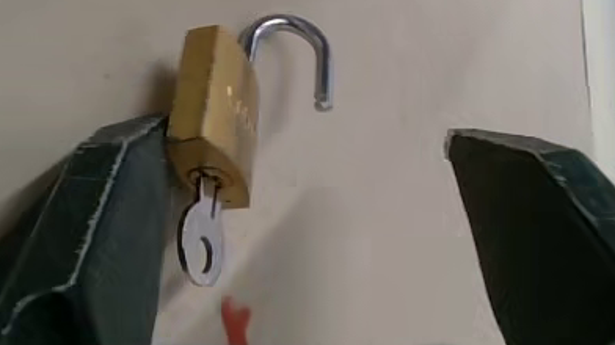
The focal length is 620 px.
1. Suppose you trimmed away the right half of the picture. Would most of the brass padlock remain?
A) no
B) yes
B
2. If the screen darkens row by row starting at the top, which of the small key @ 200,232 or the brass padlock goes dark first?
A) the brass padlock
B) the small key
A
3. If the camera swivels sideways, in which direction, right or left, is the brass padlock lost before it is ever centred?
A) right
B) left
A
